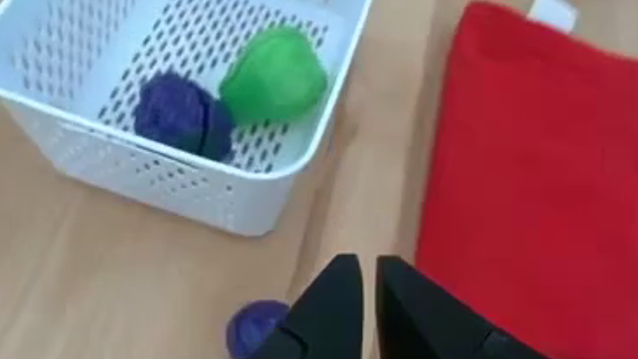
range to pixel (49, 354) ... 26 cm
range to pixel (549, 325) ... 27 cm
range to pixel (558, 100) ... 36 cm
